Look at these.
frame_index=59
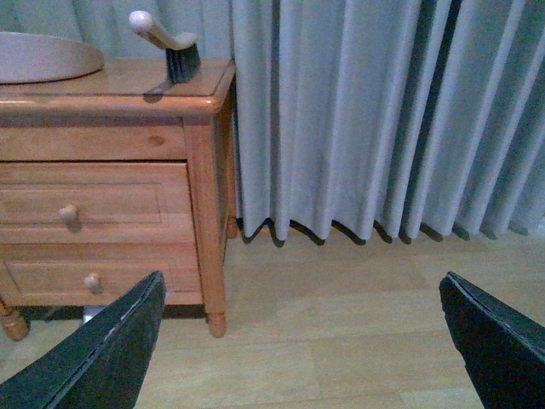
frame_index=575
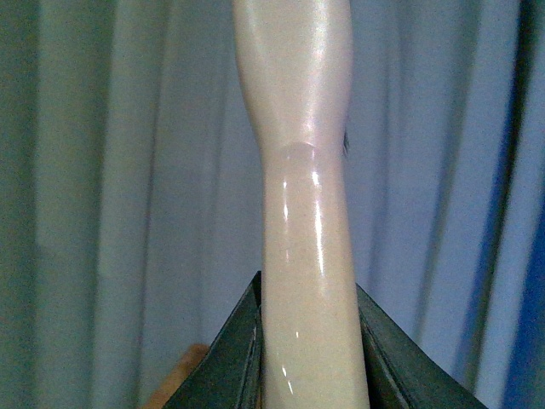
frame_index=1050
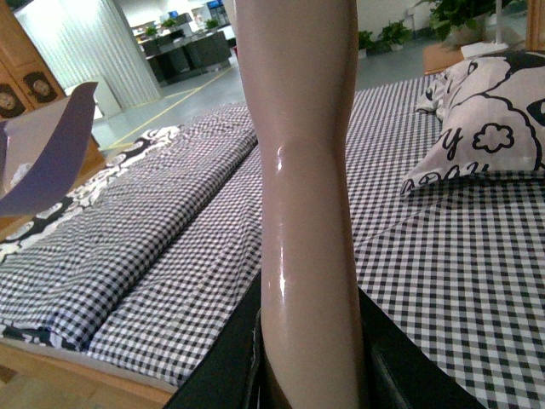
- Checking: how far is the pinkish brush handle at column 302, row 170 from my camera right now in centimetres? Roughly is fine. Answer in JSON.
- {"estimate_cm": 8}
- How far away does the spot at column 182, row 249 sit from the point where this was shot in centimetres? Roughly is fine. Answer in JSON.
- {"estimate_cm": 93}
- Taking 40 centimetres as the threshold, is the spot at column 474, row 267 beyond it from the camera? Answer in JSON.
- {"estimate": true}
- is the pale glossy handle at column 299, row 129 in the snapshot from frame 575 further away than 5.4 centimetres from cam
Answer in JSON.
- {"estimate": true}
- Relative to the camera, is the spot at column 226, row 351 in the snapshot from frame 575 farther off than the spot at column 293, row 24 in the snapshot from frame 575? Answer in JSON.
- {"estimate": false}
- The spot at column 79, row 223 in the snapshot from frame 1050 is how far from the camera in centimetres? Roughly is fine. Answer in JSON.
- {"estimate_cm": 113}
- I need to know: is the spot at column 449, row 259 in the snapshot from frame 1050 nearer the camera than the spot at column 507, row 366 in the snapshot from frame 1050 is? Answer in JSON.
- {"estimate": false}
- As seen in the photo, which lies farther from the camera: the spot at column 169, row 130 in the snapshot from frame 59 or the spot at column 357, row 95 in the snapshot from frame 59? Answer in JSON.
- {"estimate": "spot at column 357, row 95 in the snapshot from frame 59"}
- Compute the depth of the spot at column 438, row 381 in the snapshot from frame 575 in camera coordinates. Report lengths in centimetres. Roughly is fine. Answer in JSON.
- {"estimate_cm": 6}
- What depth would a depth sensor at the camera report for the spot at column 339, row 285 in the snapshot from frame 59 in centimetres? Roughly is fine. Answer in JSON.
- {"estimate_cm": 90}
